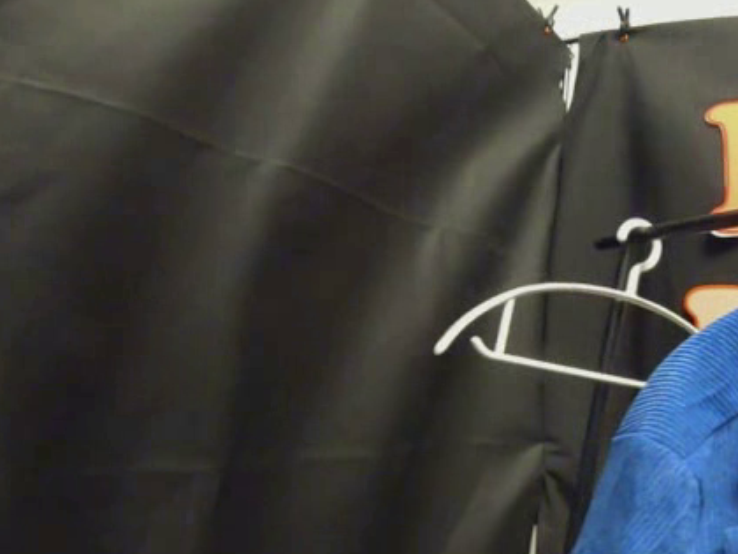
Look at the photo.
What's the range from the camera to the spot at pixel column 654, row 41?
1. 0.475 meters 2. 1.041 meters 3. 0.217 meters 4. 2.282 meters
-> 2. 1.041 meters
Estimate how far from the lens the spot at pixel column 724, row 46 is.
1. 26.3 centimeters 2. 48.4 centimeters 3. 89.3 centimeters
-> 3. 89.3 centimeters
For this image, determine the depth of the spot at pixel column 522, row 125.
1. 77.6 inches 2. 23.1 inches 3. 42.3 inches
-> 3. 42.3 inches
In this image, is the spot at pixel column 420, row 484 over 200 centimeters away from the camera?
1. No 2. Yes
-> 1. No
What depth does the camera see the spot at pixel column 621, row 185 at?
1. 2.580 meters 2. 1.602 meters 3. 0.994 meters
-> 3. 0.994 meters
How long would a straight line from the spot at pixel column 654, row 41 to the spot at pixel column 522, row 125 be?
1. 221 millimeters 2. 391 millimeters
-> 2. 391 millimeters
